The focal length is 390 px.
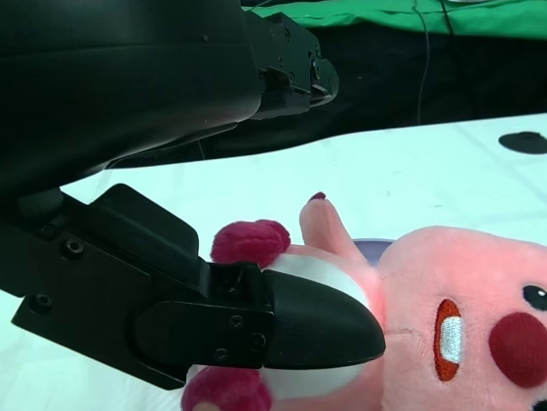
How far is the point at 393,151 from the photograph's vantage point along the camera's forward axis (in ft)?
1.603

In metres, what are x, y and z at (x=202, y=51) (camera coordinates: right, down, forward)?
(-0.013, -0.029, 0.073)

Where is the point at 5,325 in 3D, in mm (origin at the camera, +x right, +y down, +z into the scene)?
(-200, 89, 280)

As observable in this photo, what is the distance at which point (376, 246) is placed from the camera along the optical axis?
303 mm

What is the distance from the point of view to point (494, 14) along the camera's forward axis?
0.731 metres

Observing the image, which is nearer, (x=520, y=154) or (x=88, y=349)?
(x=88, y=349)

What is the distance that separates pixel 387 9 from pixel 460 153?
1.390 feet

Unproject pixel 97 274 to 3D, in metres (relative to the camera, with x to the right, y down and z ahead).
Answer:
(-0.038, 0.015, 0.082)

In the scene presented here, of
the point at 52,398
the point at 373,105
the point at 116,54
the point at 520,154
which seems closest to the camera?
the point at 116,54

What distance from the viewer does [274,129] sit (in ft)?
2.795

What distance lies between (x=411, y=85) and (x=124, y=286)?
81.4 centimetres

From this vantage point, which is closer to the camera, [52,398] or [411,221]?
[52,398]

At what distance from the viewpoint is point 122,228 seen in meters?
0.090

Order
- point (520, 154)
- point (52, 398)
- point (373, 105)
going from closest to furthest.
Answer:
point (52, 398) → point (520, 154) → point (373, 105)

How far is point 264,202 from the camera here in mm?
404

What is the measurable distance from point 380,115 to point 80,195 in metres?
0.613

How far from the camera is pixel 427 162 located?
0.462 metres

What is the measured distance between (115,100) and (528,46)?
92.3cm

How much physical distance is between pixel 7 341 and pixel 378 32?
743mm

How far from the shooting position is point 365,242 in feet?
1.010

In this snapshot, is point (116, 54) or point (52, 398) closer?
point (116, 54)

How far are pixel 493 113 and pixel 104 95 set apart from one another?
93.3 cm

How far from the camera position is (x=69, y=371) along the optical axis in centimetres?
24.7
